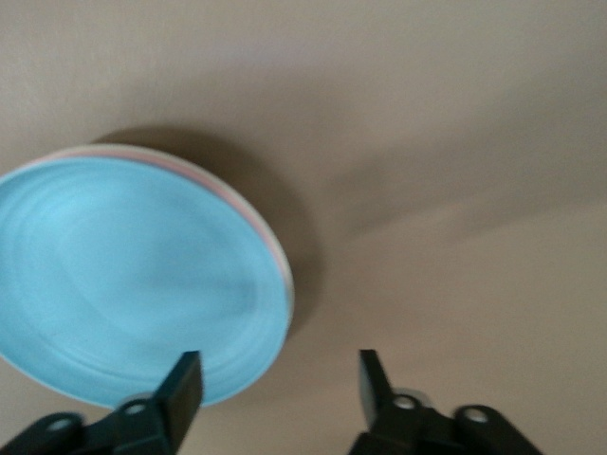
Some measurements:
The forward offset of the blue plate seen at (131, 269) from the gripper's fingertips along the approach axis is eight centimetres.
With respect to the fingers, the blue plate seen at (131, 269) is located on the left.
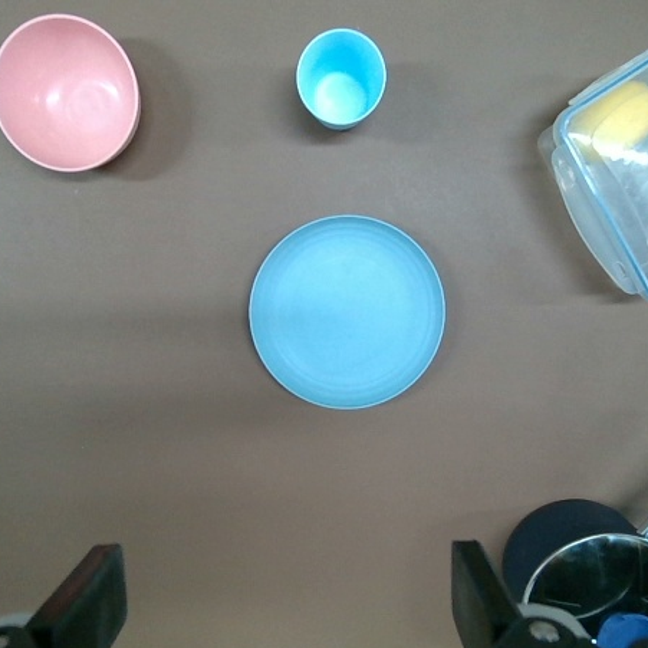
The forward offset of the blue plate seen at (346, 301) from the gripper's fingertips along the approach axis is forty-three centimetres.
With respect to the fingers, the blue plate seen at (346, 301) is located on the right.
